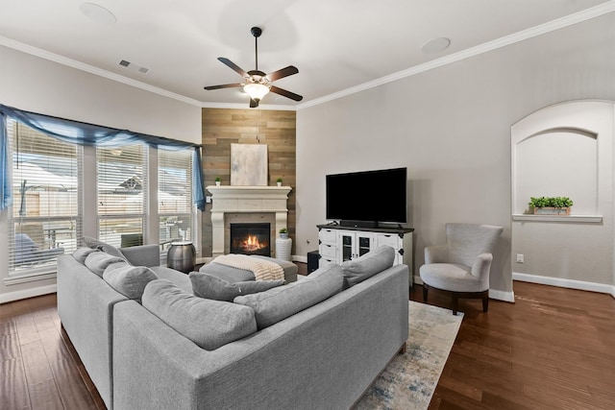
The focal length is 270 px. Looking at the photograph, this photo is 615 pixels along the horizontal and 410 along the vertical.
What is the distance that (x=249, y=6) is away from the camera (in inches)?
111

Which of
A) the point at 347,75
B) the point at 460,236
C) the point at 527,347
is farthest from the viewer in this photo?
the point at 347,75

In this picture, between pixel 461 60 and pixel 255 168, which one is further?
pixel 255 168

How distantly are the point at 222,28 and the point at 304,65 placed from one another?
1277mm

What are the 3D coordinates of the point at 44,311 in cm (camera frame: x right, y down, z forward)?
(-302, 123, 311)

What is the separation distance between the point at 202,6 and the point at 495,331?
4.35 m

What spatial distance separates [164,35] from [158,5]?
1.78 ft

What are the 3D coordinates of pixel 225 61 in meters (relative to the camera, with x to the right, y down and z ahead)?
(-0.83, -1.44, 2.72)

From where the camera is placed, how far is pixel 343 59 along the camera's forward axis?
3.84 metres

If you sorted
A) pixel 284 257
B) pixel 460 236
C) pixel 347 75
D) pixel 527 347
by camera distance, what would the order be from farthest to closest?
pixel 284 257 > pixel 347 75 > pixel 460 236 > pixel 527 347

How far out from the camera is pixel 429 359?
84.0 inches

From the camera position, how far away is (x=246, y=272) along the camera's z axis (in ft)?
9.60

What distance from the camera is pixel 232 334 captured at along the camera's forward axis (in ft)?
3.37

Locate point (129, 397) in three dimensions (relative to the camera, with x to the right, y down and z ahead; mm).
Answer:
(-788, 854, 1198)

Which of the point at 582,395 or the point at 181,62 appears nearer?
the point at 582,395

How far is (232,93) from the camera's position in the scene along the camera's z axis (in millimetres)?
4945

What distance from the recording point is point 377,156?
4551 mm

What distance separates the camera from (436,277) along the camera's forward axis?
3053 mm

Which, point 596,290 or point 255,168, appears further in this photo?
point 255,168

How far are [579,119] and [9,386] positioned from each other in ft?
22.1

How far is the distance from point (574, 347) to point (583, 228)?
97.8 inches

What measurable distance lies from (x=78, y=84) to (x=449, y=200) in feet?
18.3

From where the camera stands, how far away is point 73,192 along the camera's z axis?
3955mm
